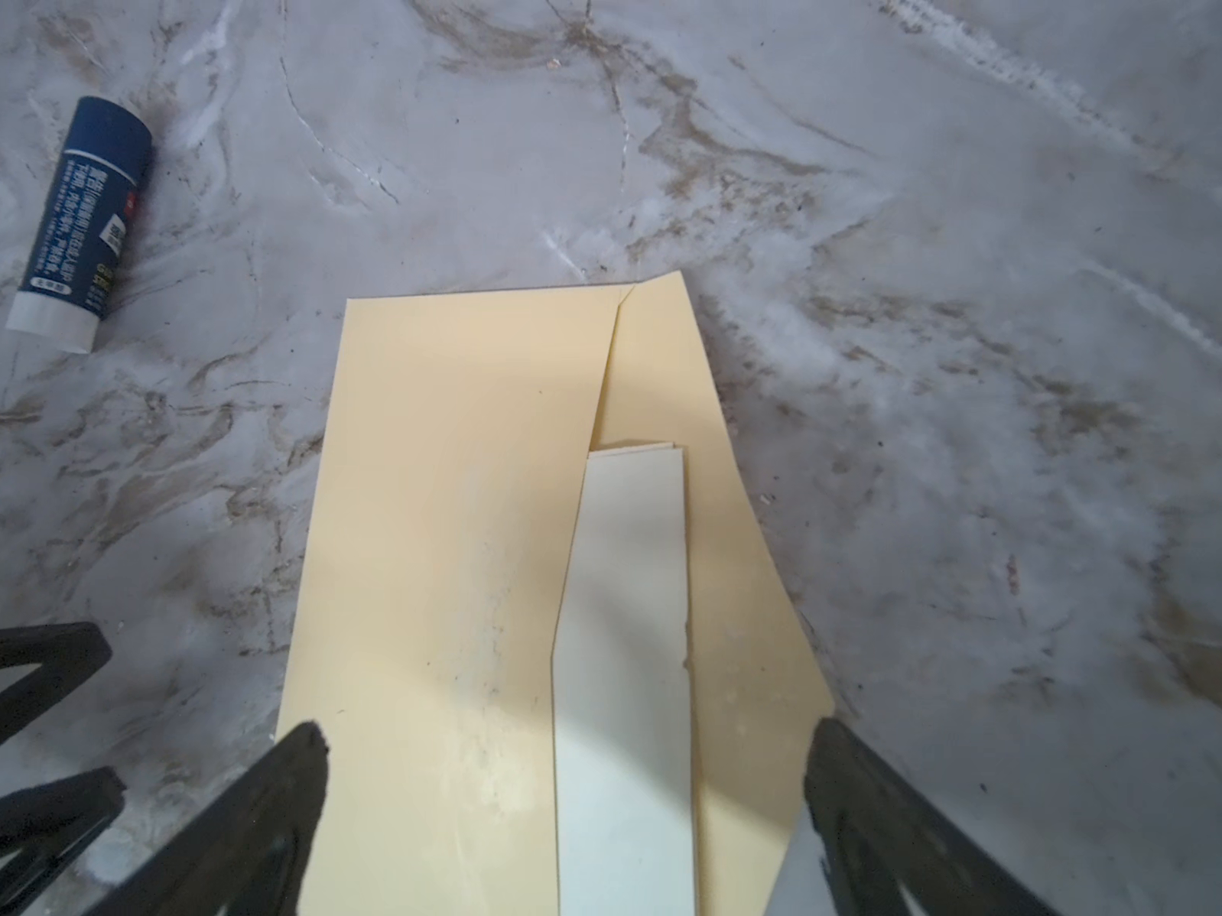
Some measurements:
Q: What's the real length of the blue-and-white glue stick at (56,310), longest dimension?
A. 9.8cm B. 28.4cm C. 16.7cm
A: A
